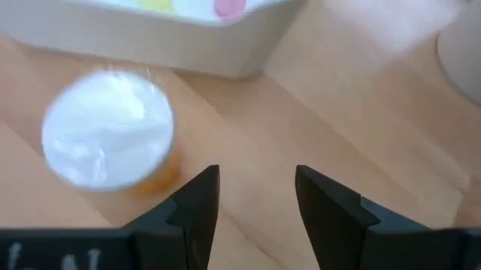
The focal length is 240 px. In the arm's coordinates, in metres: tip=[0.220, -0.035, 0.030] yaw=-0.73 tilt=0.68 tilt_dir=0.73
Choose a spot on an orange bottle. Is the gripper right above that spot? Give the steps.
Orange bottle: pixel (113, 135)
Going straight down, the gripper lands at: (248, 187)
Offset right in the picture ≈ -0.058 m
Offset up in the picture ≈ 0.010 m
Picture right, in the arm's axes = (cos(yaw), sin(yaw)) = (cos(-0.73), sin(-0.73)) = (0.745, -0.667)
Picture up, in the arm's axes = (-sin(yaw), cos(yaw)) = (0.667, 0.745)
Move = offset right · picture right + offset up · picture up = -0.058 · (0.745, -0.667) + 0.010 · (0.667, 0.745) = (-0.037, 0.046) m
New position = tip + move = (0.220, -0.035) + (-0.037, 0.046) = (0.183, 0.011) m
Distance to move = √((-0.037)² + 0.046²) = 0.059 m
Lined up (within 0.02 m)? 0.059 ≥ 0.02, so no
